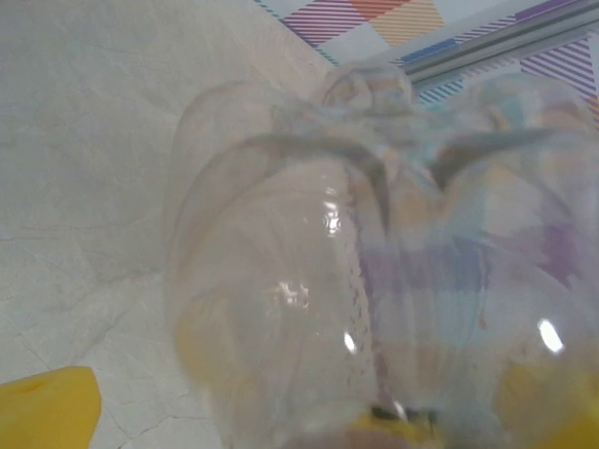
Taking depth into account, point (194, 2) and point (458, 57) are 45.0 cm apart.
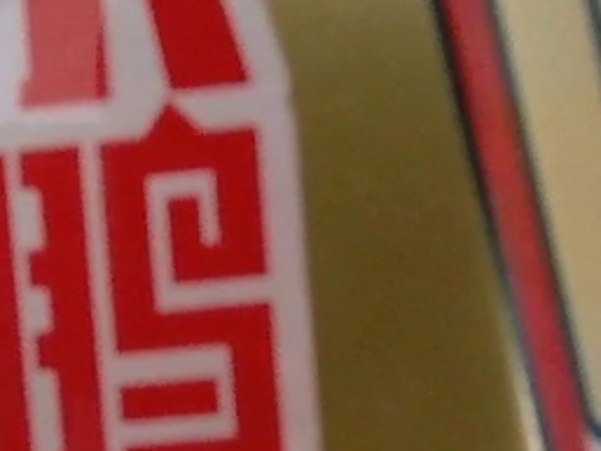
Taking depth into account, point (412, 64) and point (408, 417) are 1.8 cm apart.
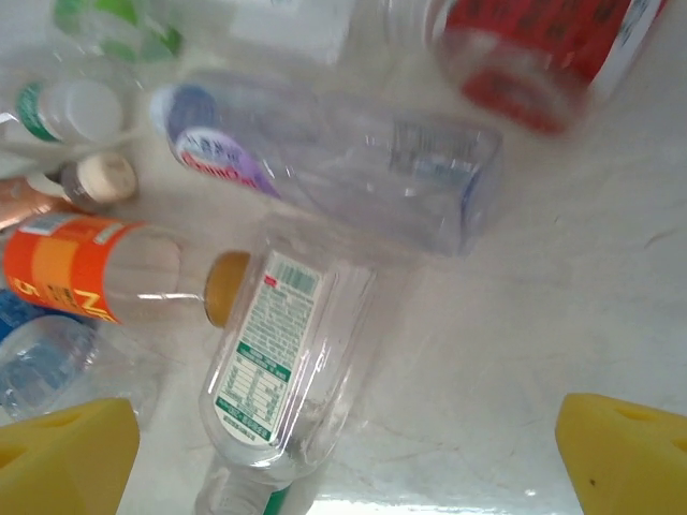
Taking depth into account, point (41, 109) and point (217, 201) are 12.2 cm apart.
